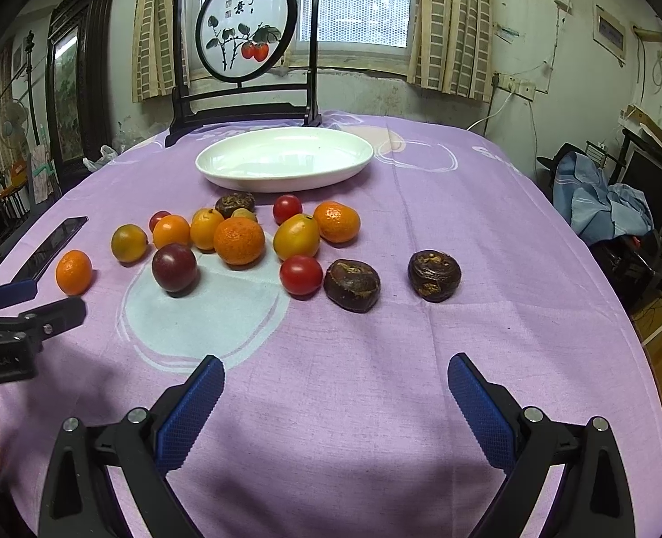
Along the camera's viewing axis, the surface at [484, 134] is ninety-nine centimetres out.
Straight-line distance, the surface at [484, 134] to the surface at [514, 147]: seventeen centimetres.
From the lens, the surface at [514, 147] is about ninety-nine centimetres away.
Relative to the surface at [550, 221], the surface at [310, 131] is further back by fifteen centimetres.
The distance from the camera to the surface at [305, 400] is fourteen centimetres.
